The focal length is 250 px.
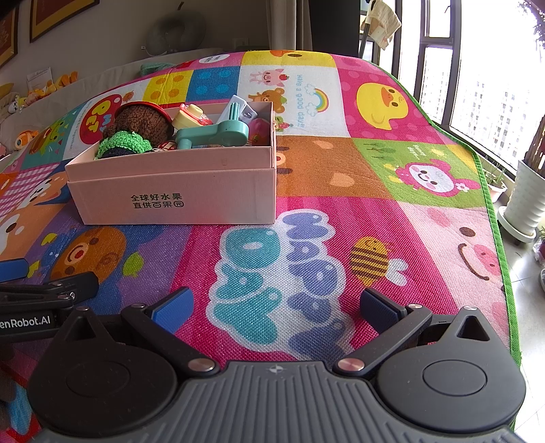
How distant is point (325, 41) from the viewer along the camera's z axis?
0.781 m

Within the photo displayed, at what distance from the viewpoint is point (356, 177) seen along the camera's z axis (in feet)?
0.931

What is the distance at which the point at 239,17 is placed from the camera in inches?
36.95

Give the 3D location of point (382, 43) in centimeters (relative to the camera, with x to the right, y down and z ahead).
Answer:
(61.2, -106.7, 106.5)

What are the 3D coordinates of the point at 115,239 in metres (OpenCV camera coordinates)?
(-0.143, 0.008, 0.195)

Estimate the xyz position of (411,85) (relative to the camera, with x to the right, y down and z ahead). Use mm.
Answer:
(1713, -1819, 2477)

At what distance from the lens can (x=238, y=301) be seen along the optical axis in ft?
0.501

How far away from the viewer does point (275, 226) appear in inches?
8.27

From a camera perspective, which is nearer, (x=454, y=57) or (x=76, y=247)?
(x=76, y=247)

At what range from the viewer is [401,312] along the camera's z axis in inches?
3.45

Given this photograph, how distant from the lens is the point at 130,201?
19.2 centimetres

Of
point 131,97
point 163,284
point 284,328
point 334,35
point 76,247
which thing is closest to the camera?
point 284,328

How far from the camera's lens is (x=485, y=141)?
1.582 meters

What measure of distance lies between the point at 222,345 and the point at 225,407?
93 millimetres

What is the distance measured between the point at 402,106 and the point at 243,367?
54.0 cm

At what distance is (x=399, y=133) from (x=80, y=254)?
50.4 centimetres

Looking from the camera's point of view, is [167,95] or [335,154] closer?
[335,154]

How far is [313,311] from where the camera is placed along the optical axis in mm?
147

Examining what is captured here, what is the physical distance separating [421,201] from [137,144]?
0.306m

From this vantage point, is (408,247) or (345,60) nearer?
(408,247)

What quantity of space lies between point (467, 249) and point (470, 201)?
107 millimetres

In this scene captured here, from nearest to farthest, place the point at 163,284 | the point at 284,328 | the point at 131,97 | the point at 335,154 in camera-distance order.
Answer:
the point at 284,328 < the point at 163,284 < the point at 335,154 < the point at 131,97

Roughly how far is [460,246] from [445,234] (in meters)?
0.020
